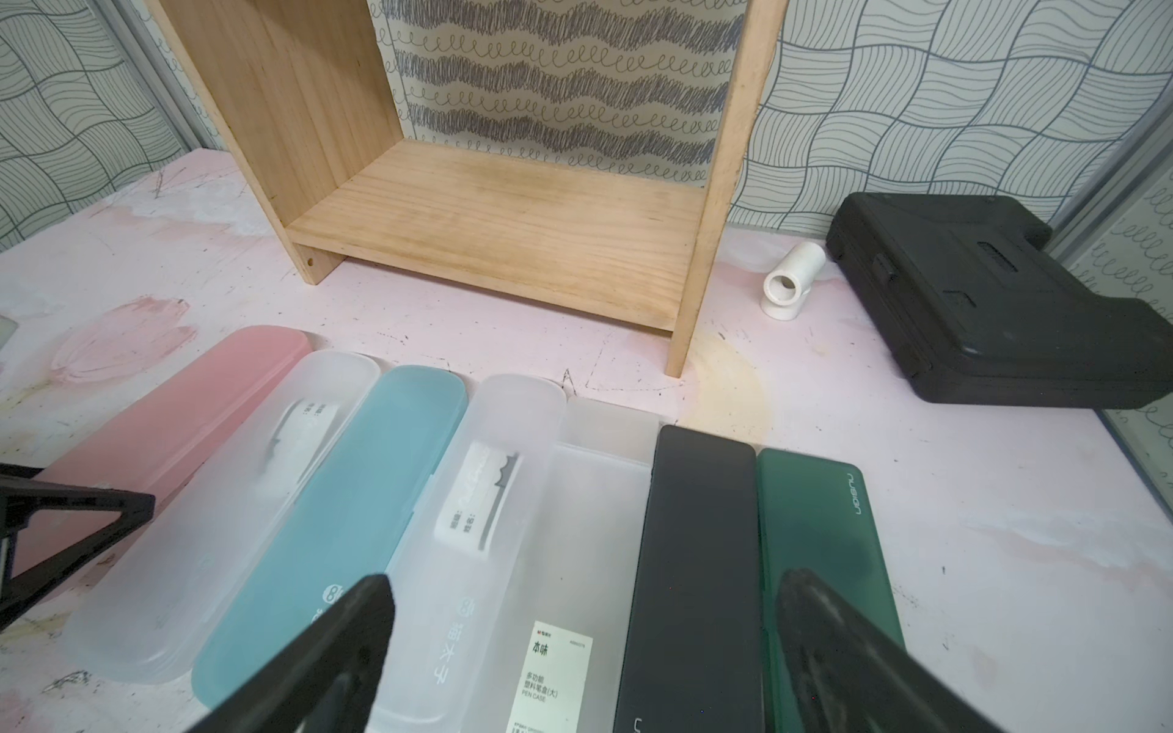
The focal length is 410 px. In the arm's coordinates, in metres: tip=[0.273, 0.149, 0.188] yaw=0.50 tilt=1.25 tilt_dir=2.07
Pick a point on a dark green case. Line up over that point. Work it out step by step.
Dark green case: pixel (816, 520)
Spot straight below the gripper: (576, 701)
Error right in the picture ≈ 0.149 m
Error up in the picture ≈ 0.086 m
Picture right, in the arm's axes = (cos(yaw), sin(yaw)) = (cos(0.50), sin(0.50)) = (0.878, 0.479)
Picture up, in the arm's axes = (-sin(yaw), cos(yaw)) = (-0.479, 0.878)
Move = error right × picture right + error up × picture up = 0.149 × (0.878, 0.479) + 0.086 × (-0.479, 0.878) = (0.090, 0.147) m
Target = tip + move = (0.273, 0.149) + (0.090, 0.147) = (0.363, 0.296) m
Distance to move = √(0.090² + 0.147²) = 0.172 m
Lined up already (within 0.02 m)? 0.172 ≥ 0.02, so no
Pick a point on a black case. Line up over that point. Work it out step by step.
Black case: pixel (690, 683)
Spot straight below the gripper: (576, 701)
Error right in the picture ≈ 0.057 m
Error up in the picture ≈ 0.008 m
Picture right, in the arm's axes = (cos(yaw), sin(yaw)) = (cos(0.50), sin(0.50)) = (0.878, 0.479)
Picture up, in the arm's axes = (-sin(yaw), cos(yaw)) = (-0.479, 0.878)
Move = error right × picture right + error up × picture up = 0.057 × (0.878, 0.479) + 0.008 × (-0.479, 0.878) = (0.046, 0.034) m
Target = tip + move = (0.273, 0.149) + (0.046, 0.034) = (0.319, 0.183) m
Distance to move = √(0.046² + 0.034²) = 0.057 m
Lined up already (within 0.02 m)? 0.057 ≥ 0.02, so no
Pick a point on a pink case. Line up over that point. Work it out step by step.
Pink case: pixel (148, 449)
Spot straight below the gripper: (576, 701)
Error right in the picture ≈ -0.323 m
Error up in the picture ≈ 0.137 m
Picture right, in the arm's axes = (cos(yaw), sin(yaw)) = (cos(0.50), sin(0.50)) = (0.878, 0.479)
Picture up, in the arm's axes = (-sin(yaw), cos(yaw)) = (-0.479, 0.878)
Move = error right × picture right + error up × picture up = -0.323 × (0.878, 0.479) + 0.137 × (-0.479, 0.878) = (-0.349, -0.034) m
Target = tip + move = (0.273, 0.149) + (-0.349, -0.034) = (-0.076, 0.115) m
Distance to move = √((-0.349)² + (-0.034)²) = 0.351 m
Lined up already (within 0.02 m)? 0.351 ≥ 0.02, so no
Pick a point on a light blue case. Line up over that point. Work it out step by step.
Light blue case: pixel (336, 540)
Spot straight below the gripper: (576, 701)
Error right in the picture ≈ -0.152 m
Error up in the picture ≈ 0.074 m
Picture right, in the arm's axes = (cos(yaw), sin(yaw)) = (cos(0.50), sin(0.50)) = (0.878, 0.479)
Picture up, in the arm's axes = (-sin(yaw), cos(yaw)) = (-0.479, 0.878)
Move = error right × picture right + error up × picture up = -0.152 × (0.878, 0.479) + 0.074 × (-0.479, 0.878) = (-0.169, -0.008) m
Target = tip + move = (0.273, 0.149) + (-0.169, -0.008) = (0.104, 0.141) m
Distance to move = √((-0.169)² + (-0.008)²) = 0.169 m
Lined up already (within 0.02 m)? 0.169 ≥ 0.02, so no
